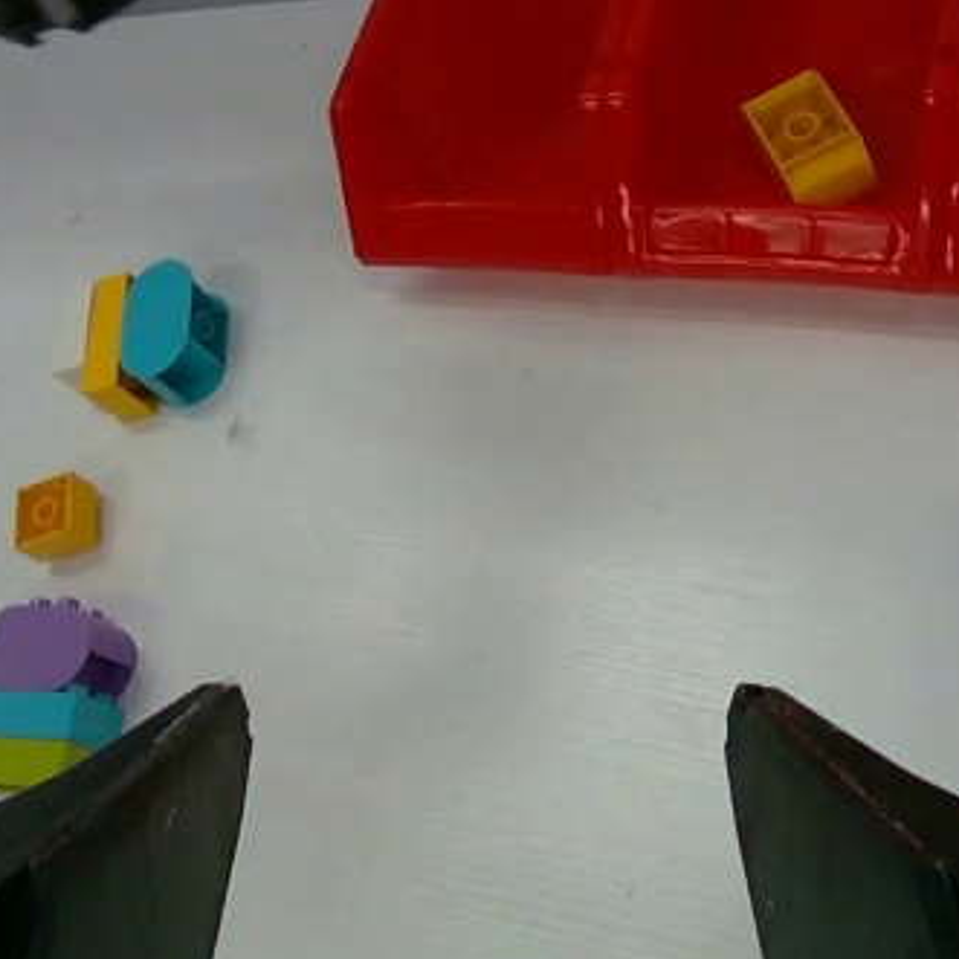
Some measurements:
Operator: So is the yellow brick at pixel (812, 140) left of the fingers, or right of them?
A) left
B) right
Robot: B
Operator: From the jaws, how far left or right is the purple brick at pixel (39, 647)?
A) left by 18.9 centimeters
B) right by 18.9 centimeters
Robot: A
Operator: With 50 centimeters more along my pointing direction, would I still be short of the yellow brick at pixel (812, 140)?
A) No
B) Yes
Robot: A
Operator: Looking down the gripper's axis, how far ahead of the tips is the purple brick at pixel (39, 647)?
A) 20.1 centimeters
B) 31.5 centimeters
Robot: A
